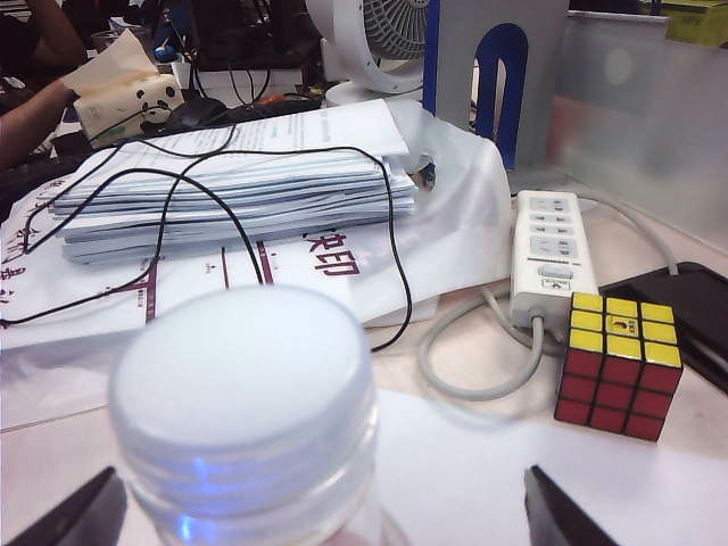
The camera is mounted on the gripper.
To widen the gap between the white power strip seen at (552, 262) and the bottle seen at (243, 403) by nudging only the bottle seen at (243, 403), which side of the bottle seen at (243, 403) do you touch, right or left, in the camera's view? Right.
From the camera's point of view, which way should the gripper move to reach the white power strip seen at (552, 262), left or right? Right.
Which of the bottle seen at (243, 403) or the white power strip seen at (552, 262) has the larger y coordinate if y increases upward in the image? The white power strip.
